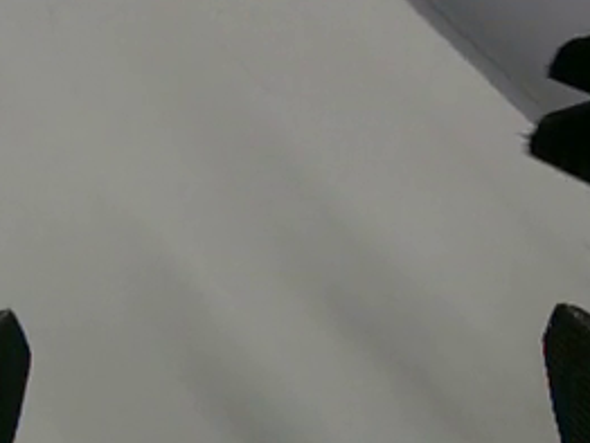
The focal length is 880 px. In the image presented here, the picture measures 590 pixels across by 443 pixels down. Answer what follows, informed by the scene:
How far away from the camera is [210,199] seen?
54.4 cm

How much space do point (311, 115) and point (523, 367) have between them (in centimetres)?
22.6

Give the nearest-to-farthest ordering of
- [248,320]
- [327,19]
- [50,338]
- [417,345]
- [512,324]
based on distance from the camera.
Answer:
[50,338] < [248,320] < [417,345] < [512,324] < [327,19]

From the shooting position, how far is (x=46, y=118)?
52.8cm

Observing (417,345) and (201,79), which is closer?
(417,345)

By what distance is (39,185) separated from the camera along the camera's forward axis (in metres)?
0.497

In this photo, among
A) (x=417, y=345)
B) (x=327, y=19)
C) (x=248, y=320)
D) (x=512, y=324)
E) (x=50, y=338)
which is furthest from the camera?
(x=327, y=19)

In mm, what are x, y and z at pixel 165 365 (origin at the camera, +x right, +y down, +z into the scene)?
(-68, 75, 461)

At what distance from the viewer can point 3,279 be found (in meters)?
0.452

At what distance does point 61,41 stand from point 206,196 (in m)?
0.145

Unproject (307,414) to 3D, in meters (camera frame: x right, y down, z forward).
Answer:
(0.007, 0.105, 0.477)

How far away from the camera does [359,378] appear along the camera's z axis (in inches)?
19.90

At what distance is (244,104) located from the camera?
1.993 ft

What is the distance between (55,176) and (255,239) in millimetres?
124

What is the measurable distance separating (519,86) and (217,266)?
400 mm

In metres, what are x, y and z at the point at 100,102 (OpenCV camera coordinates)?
(-0.123, -0.075, 0.554)

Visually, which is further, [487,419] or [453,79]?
[453,79]

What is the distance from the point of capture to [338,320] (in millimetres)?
526

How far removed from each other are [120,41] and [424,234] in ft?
0.803

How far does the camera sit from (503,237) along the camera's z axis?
24.96 inches

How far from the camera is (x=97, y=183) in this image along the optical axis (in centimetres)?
51.5

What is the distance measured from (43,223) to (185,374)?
0.115 meters

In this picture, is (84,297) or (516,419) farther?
(516,419)
